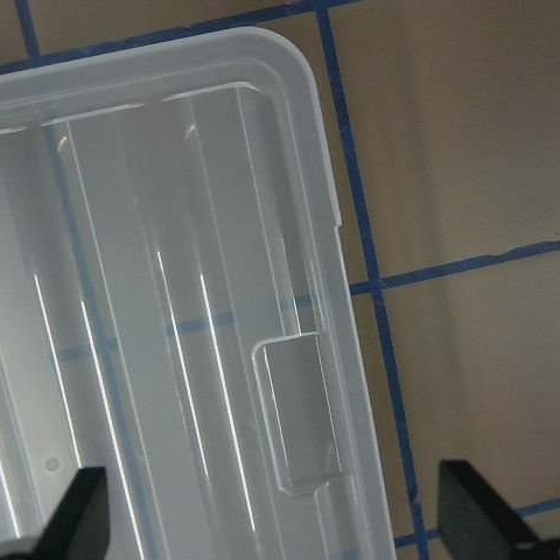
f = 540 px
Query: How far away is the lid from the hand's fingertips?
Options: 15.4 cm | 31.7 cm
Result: 31.7 cm
